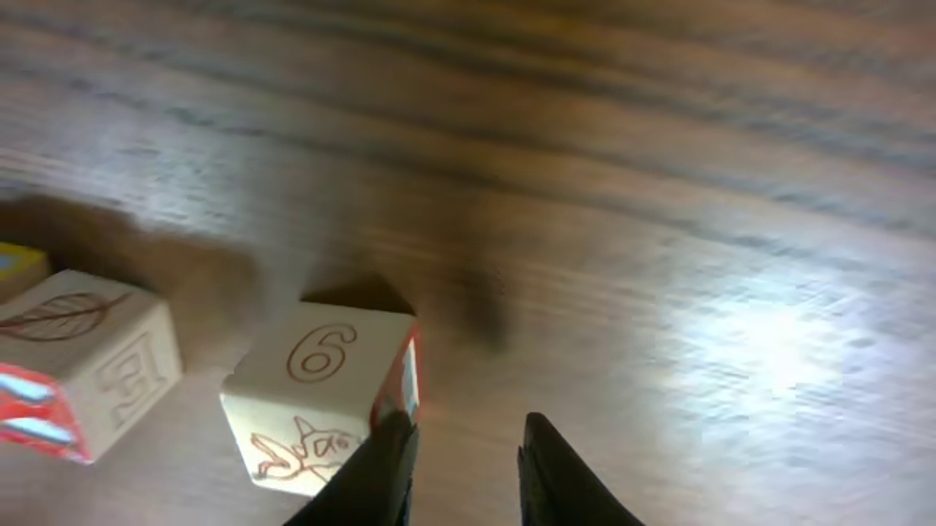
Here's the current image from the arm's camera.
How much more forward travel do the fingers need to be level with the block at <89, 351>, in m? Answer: 0.014 meters
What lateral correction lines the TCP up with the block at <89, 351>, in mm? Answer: Left: 82 millimeters
